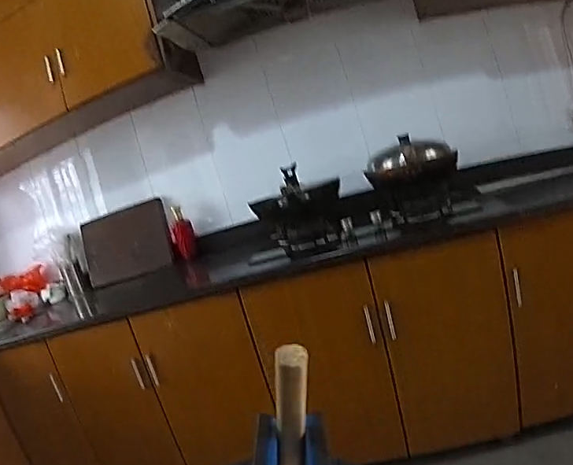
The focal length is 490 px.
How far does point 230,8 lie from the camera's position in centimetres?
145.6

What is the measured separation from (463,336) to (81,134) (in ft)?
5.727

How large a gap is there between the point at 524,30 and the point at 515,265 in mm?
1035

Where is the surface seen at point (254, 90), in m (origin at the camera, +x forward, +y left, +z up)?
(1.846, 0.124, 0.563)

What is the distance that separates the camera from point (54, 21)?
1.543m

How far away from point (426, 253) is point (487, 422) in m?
0.575

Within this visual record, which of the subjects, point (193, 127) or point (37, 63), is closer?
point (37, 63)

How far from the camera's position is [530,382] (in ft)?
4.172

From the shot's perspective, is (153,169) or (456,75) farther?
(153,169)

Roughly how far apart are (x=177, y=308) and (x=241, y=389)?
1.035 ft

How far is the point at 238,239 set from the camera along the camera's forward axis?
1.914m

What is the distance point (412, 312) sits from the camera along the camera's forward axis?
129.9 cm

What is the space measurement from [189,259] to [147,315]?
0.498m

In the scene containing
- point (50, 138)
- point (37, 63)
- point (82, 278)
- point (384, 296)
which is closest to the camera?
point (384, 296)

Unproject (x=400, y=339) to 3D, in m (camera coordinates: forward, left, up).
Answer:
(1.315, -0.322, -0.296)

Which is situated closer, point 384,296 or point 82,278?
point 384,296

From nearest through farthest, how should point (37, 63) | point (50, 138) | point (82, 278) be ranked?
point (37, 63) < point (50, 138) < point (82, 278)

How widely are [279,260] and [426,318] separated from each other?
0.460m

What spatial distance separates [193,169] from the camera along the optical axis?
193.1 centimetres

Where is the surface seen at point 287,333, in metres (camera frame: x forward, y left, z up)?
(1.367, -0.003, -0.290)

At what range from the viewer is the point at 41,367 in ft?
5.028

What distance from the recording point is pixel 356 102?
1.789 meters

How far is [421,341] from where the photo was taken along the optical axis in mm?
1306
